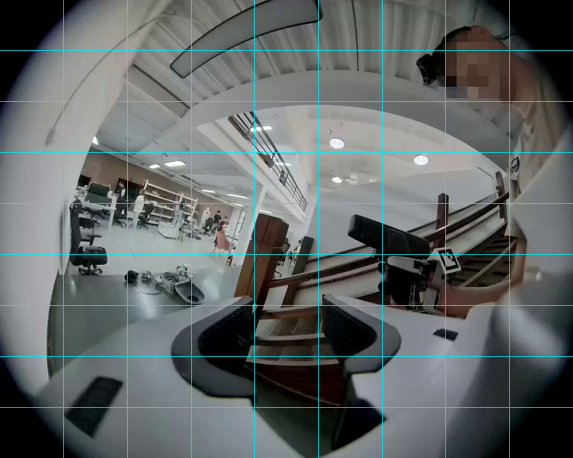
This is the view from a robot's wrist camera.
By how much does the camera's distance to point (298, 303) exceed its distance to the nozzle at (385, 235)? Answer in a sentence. Relative to the camera, point (298, 303) is deeper than the nozzle at (385, 235) by 174cm.
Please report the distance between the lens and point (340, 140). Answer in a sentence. Looking through the camera, point (340, 140) is about 412cm away.
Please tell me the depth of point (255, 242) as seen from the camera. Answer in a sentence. The camera sees point (255, 242) at a depth of 75cm.
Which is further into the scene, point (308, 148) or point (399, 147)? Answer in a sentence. Depth comparison of point (308, 148) and point (399, 147): the farther is point (308, 148).
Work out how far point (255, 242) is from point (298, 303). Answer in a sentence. distance from point (255, 242) to point (298, 303) is roughly 173cm
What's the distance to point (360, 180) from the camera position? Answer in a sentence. The distance between the lens and point (360, 180) is 634cm.
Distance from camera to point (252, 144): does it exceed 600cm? No
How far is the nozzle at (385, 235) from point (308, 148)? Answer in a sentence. Point (308, 148) lies at a distance from the nozzle at (385, 235) of about 679cm.
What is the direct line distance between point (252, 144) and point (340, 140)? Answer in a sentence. A straight line from point (252, 144) to point (340, 140) would be 312cm long.
